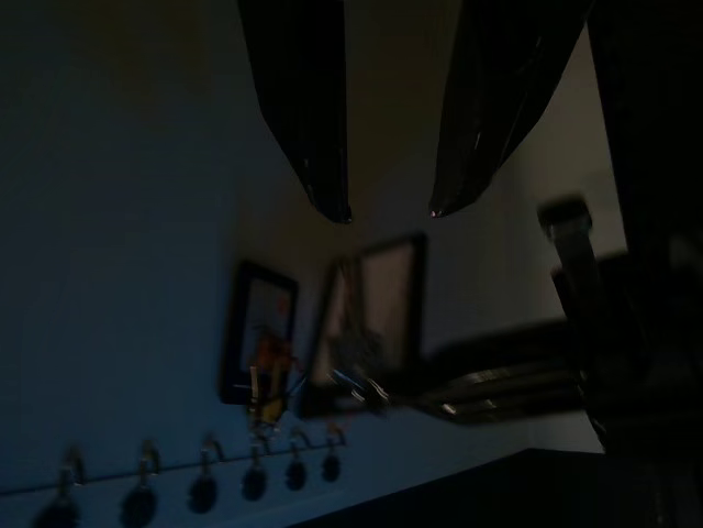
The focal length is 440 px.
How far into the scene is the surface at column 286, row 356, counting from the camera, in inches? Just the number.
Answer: 13.5
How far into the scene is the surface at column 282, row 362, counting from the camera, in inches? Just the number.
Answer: 13.4
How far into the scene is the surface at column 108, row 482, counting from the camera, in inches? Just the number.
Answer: 9.6
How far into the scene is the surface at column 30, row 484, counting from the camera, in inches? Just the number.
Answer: 8.5
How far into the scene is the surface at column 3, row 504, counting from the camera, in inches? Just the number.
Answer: 8.2
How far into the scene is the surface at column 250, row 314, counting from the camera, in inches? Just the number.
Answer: 12.8
